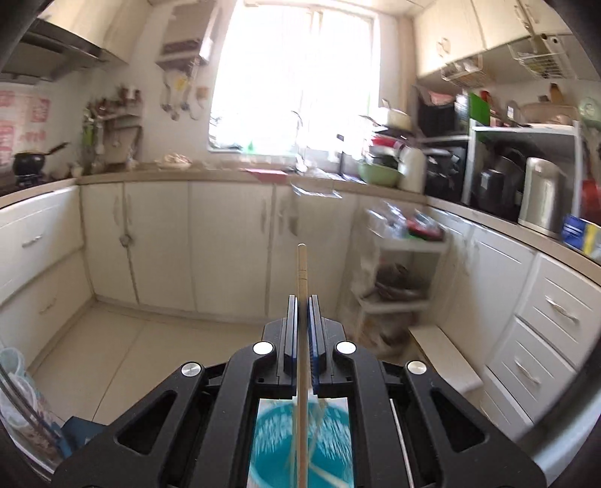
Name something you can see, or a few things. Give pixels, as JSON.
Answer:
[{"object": "wooden chopstick", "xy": [301, 270]}, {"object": "teal cut-out basket", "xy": [325, 444]}]

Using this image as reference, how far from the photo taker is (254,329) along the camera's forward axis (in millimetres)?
1126

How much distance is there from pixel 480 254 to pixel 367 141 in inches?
34.82

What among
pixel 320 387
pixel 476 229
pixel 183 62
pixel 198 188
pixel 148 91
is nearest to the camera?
pixel 320 387

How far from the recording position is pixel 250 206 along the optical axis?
93.5cm

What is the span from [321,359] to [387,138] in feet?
4.212

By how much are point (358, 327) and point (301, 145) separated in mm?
1067

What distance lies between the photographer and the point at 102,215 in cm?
83.8

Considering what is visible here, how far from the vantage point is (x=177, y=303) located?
104.4 centimetres

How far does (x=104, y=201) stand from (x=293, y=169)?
3.341 ft

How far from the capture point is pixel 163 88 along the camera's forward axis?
1.092 m

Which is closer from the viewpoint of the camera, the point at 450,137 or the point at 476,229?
the point at 476,229

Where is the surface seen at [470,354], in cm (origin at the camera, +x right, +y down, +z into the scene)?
(64.9, 42.2, 62.3)

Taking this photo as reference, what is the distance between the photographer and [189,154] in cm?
129.4

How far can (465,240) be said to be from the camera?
2.427 ft

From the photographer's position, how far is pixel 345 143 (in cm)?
126.2

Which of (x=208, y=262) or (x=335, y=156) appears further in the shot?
(x=335, y=156)

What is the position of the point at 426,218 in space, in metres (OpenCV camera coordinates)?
(0.522, -0.101, 0.843)
